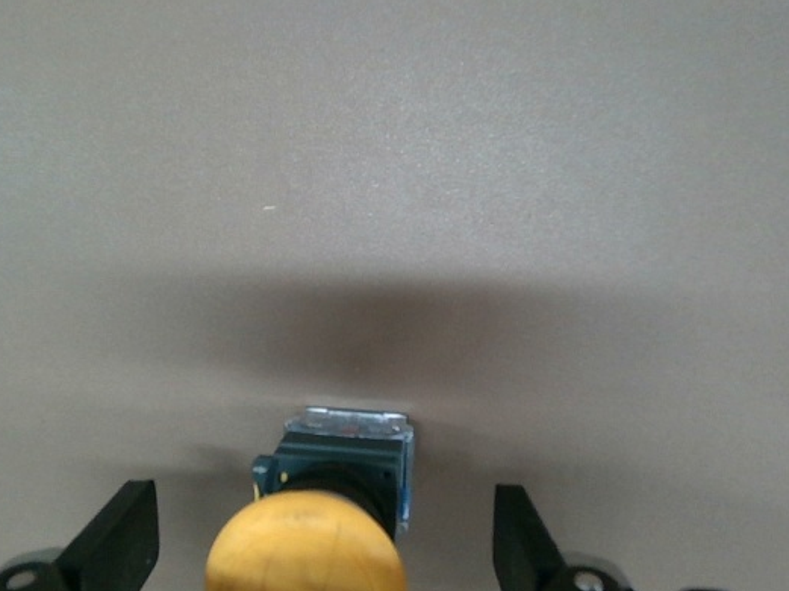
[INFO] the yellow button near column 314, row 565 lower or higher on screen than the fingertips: Lower.
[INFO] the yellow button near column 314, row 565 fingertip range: 0.059 m.
